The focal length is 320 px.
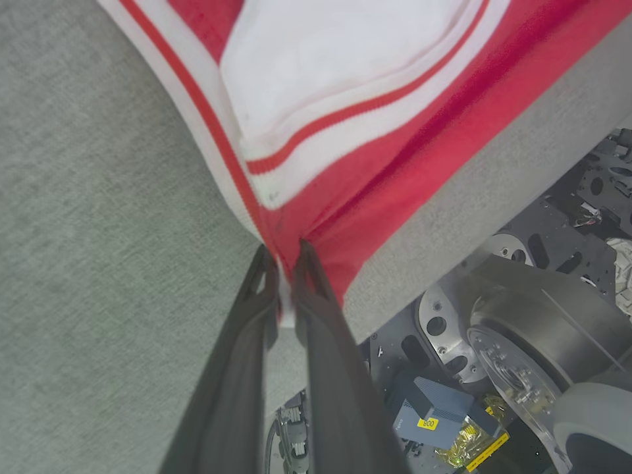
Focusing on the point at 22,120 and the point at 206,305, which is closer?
the point at 22,120

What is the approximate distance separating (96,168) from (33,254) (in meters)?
0.036

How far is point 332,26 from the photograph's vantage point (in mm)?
96

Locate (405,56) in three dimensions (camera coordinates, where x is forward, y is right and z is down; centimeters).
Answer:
(10.4, 3.0, -6.0)

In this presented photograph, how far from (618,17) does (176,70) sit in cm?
18.1

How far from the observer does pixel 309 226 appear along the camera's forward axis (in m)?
0.113

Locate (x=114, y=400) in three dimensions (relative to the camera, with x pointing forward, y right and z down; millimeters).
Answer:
(123, -80, 65)

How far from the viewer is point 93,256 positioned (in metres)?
0.103

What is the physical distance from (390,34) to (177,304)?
118 millimetres

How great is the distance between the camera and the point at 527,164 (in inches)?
5.79

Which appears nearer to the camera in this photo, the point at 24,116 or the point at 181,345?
the point at 24,116

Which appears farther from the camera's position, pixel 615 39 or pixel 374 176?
pixel 615 39

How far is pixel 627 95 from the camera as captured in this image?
0.506ft

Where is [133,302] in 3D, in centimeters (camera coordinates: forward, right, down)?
(11.2, -6.5, 2.3)

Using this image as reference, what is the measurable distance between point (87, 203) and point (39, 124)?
2.6 centimetres

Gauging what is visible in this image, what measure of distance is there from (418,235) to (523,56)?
0.263 ft

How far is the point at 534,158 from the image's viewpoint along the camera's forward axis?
0.482 ft

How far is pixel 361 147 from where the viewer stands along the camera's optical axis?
110 millimetres

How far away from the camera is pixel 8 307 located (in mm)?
100

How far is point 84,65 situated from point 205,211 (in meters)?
0.056

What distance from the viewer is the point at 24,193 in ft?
0.302
